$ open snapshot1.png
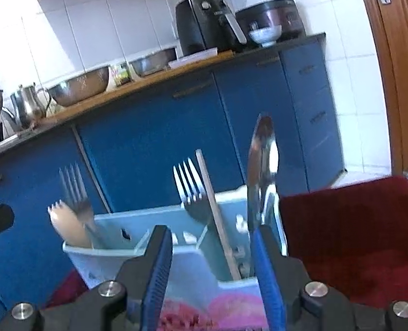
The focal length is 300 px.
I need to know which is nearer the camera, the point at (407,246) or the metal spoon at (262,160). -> The metal spoon at (262,160).
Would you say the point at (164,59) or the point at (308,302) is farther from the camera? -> The point at (164,59).
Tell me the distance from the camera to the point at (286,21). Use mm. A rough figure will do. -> About 1249 millimeters.
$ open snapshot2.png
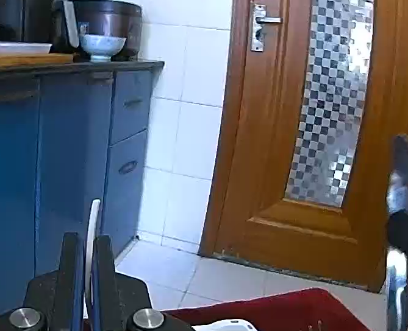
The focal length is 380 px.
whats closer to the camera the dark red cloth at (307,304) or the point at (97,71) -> The dark red cloth at (307,304).
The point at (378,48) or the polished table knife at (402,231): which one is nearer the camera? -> The polished table knife at (402,231).
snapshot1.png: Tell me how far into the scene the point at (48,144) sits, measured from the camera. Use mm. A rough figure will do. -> About 635 millimeters.
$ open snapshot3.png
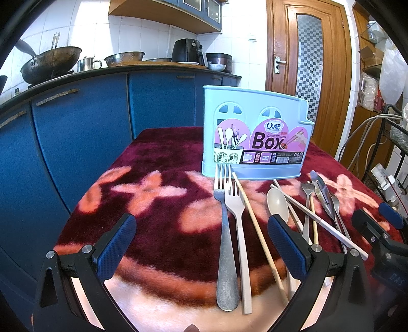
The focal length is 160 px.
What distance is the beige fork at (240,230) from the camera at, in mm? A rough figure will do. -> About 149 millimeters.
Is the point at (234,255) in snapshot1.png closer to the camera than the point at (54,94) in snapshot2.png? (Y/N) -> Y.
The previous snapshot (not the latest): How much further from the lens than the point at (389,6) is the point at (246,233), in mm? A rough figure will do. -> About 335 millimeters.
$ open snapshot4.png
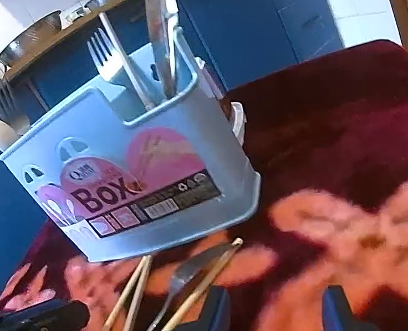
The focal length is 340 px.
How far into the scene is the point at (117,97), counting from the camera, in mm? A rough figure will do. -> About 262 millimeters.
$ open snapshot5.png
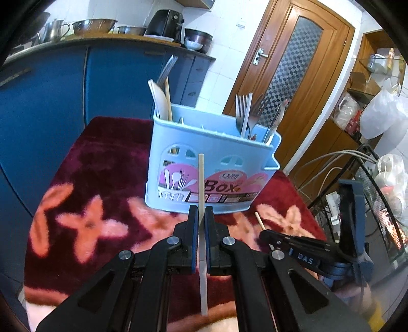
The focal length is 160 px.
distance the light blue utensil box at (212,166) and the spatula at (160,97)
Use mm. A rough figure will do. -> About 96 millimeters.
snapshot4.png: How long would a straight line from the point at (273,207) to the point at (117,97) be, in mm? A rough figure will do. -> About 149 millimeters.
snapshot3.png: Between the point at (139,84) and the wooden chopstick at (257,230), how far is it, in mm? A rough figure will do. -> About 659 millimeters.
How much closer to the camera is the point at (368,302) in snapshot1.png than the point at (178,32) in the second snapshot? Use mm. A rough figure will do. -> 1185 millimeters.
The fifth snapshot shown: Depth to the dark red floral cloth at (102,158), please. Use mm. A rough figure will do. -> About 261 millimeters.
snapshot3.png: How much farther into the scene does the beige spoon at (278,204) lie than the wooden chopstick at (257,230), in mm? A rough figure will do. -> About 27 millimeters.
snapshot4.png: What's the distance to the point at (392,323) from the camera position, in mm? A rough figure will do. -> About 122 millimeters.
